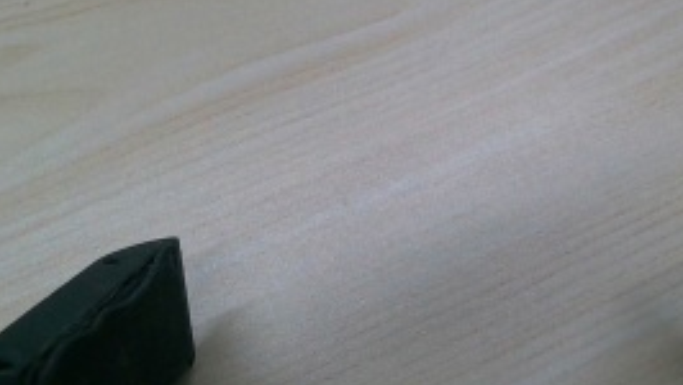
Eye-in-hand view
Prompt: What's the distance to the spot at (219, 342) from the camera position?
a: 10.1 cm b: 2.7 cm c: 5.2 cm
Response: a

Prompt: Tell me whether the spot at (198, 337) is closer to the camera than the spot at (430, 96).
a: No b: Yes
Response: b

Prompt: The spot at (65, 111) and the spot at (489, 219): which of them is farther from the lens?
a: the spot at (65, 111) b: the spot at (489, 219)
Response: a

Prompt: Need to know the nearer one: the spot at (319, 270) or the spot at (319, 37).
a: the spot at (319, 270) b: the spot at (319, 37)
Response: a

